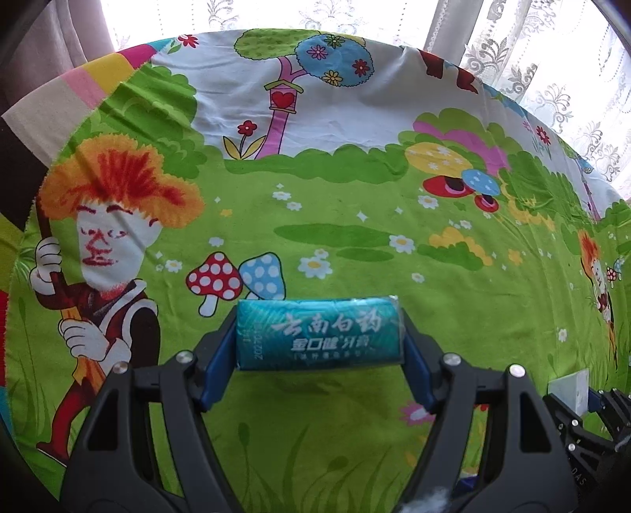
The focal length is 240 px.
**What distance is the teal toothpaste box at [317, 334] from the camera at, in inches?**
3.5 inches

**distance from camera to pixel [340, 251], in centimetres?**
15.7 centimetres

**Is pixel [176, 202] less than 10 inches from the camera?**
Yes

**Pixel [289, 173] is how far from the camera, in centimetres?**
18.7 centimetres

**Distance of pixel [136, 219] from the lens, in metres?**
0.136 metres

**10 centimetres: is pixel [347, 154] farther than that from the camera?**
Yes

